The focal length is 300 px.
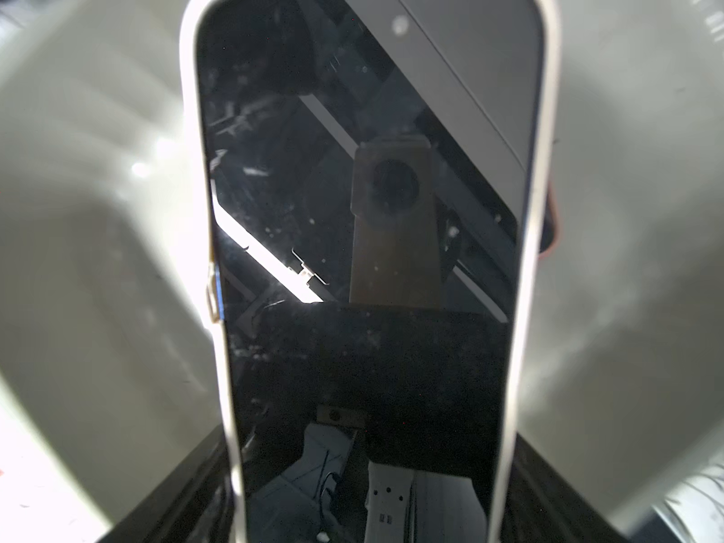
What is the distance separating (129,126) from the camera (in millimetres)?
155

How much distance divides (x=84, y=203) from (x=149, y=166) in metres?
0.034

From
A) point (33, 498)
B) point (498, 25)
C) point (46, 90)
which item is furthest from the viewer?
point (33, 498)

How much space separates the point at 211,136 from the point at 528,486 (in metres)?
0.104

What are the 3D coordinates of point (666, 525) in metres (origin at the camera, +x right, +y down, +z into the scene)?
(0.170, 0.132, 0.169)

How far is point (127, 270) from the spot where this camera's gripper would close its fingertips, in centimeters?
15.4

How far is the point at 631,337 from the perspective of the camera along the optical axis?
0.162 meters

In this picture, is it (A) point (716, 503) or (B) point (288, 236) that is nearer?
(B) point (288, 236)

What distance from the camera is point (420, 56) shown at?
0.062 metres

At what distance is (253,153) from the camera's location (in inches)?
2.69

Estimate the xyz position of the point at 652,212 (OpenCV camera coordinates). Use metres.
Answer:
(0.156, -0.029, 0.159)

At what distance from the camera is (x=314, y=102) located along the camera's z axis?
65 millimetres

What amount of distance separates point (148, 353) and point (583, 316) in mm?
237

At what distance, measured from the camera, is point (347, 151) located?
67mm

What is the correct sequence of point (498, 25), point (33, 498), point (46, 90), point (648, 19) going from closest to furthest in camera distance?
point (498, 25), point (46, 90), point (648, 19), point (33, 498)

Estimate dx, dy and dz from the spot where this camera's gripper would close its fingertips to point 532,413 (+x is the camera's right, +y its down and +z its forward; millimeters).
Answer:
(92, 25, 73)

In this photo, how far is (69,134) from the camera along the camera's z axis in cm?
13.6

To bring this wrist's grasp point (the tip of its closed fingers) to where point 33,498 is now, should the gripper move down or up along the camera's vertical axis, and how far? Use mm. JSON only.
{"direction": "down", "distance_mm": 71}

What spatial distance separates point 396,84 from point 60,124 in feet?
0.502

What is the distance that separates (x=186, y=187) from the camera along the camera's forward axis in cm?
16.6

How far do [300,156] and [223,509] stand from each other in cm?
8.0

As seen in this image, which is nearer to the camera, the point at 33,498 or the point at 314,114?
the point at 314,114

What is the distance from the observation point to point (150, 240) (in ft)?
0.550

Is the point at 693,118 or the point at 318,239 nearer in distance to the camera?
the point at 318,239

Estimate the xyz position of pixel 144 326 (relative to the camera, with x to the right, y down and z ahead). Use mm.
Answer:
(-117, 28, 167)

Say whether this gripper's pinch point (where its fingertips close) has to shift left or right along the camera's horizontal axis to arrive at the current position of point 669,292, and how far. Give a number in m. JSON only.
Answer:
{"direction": "right", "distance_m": 0.163}

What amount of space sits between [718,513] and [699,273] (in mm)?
129
